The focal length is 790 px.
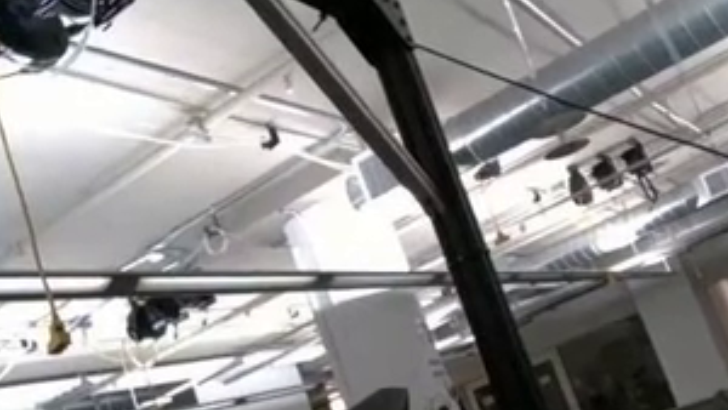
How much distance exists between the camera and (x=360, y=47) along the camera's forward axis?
838 millimetres

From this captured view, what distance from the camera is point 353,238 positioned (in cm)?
436.6

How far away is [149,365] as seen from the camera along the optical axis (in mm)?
5427

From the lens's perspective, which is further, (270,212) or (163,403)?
(163,403)

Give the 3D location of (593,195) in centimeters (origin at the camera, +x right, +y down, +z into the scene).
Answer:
(153.8, -6.9, 515.3)

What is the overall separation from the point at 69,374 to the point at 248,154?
89.43 inches

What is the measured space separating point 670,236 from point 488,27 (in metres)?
2.19

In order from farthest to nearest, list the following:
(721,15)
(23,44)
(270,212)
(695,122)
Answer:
1. (695,122)
2. (270,212)
3. (721,15)
4. (23,44)

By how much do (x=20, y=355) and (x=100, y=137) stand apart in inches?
92.94

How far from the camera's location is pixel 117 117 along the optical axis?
3538 millimetres

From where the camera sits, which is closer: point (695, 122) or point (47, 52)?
point (47, 52)

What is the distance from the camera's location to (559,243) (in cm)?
515.9

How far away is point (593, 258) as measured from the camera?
16.909 ft

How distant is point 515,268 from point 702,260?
1262 millimetres

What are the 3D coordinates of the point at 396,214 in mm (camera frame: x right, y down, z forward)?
(197, 60, 4468)

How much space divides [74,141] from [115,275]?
2.258 ft

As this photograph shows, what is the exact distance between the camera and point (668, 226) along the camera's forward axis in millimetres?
5067

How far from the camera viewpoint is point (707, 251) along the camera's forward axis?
5.03m

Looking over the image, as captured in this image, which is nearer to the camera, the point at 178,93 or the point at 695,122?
the point at 178,93

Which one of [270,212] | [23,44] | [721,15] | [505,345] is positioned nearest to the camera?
[505,345]

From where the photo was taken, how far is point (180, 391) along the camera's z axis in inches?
213.38

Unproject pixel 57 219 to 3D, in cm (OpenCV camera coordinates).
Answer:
(-146.4, 8.5, 410.5)

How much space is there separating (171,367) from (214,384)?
30.9 centimetres
